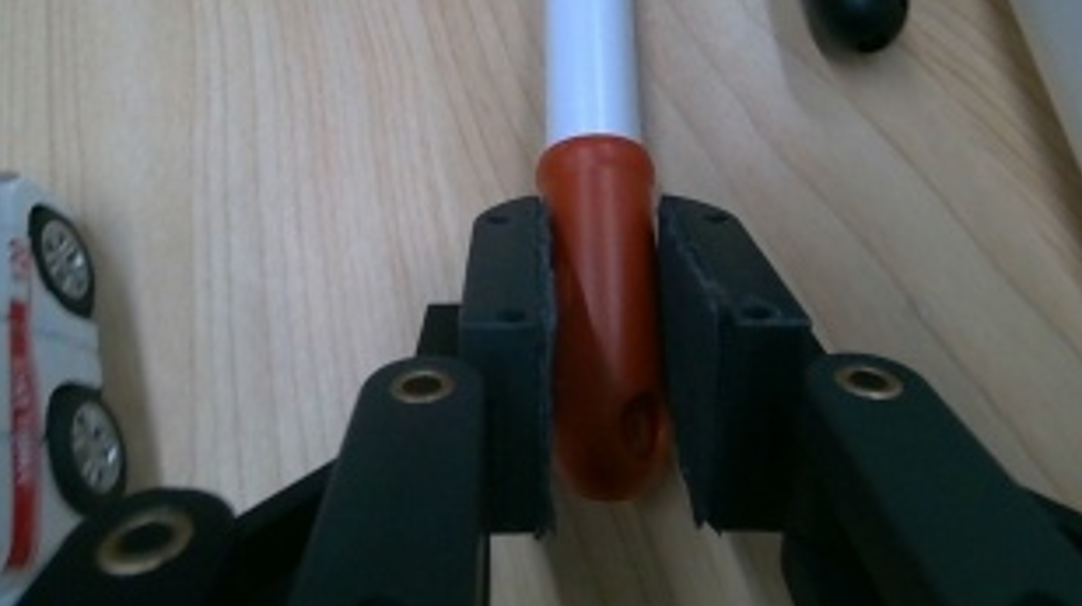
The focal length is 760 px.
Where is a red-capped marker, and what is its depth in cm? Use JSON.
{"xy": [614, 432], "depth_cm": 8.2}
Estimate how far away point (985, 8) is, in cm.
13.8
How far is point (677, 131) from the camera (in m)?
0.127
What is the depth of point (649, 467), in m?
0.086
